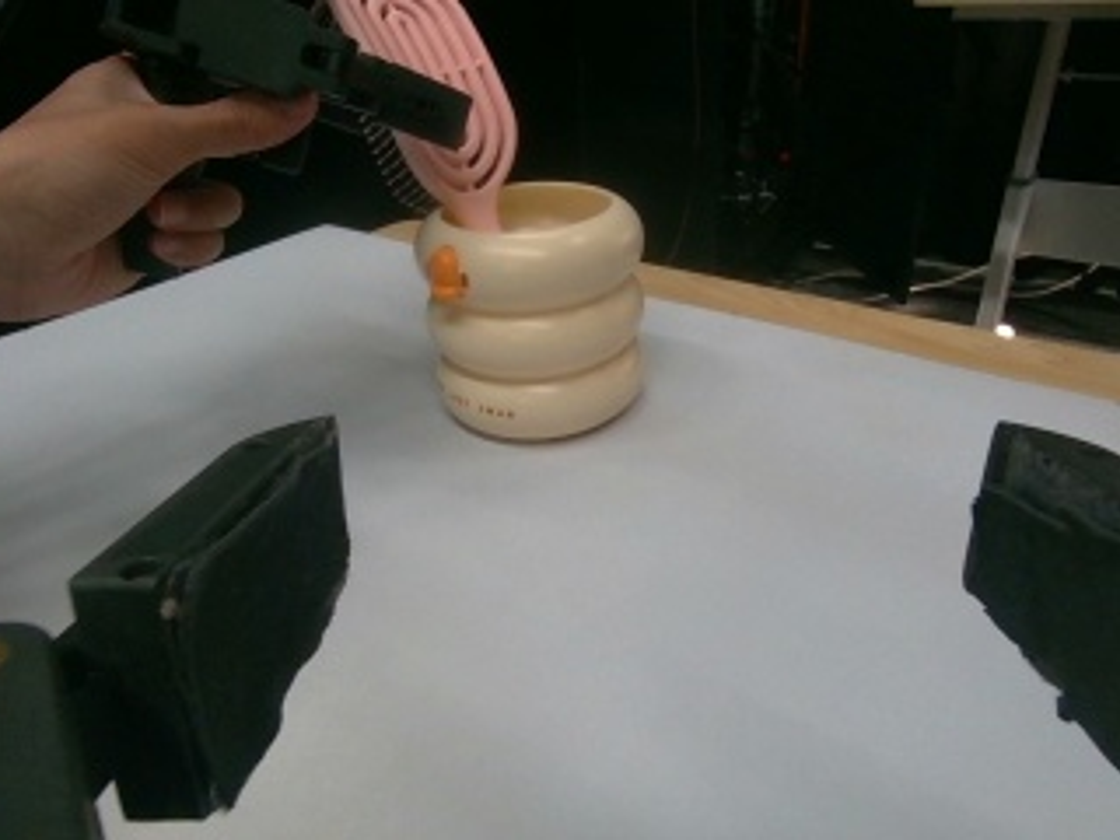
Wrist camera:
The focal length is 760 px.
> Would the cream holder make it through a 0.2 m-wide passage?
yes
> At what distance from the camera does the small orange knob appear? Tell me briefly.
The z-distance from the camera to the small orange knob is 0.311 m.
